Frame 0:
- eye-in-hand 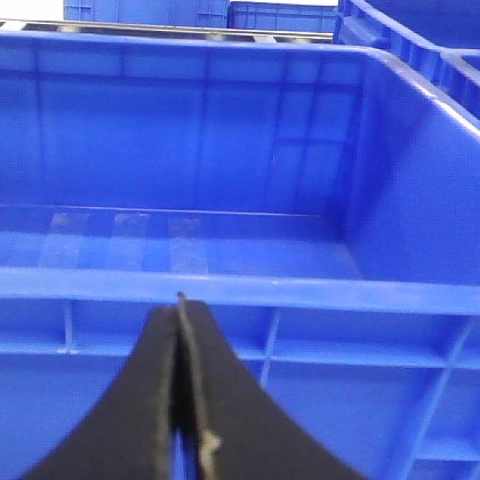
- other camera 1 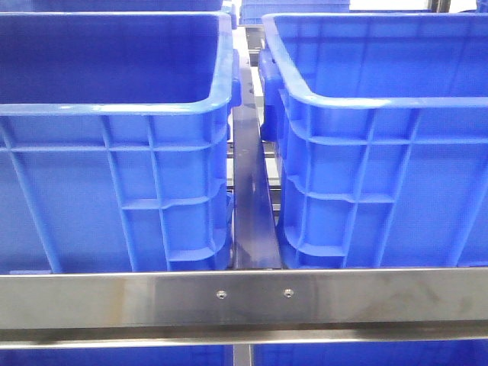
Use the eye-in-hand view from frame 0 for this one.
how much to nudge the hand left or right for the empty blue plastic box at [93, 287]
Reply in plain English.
Maybe 2.5cm to the left.
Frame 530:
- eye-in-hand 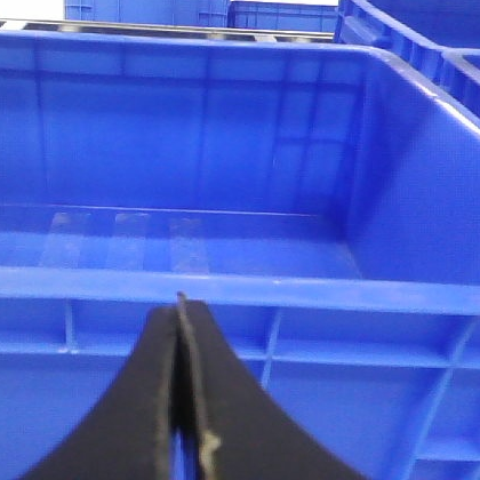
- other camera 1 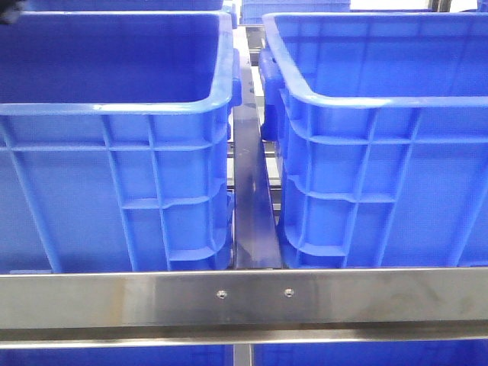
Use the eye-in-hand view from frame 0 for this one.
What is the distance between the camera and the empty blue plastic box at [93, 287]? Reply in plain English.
Estimated at 16.7cm.
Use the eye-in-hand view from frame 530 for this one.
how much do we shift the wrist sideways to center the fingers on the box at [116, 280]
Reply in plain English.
Close to 1.8cm to the left.
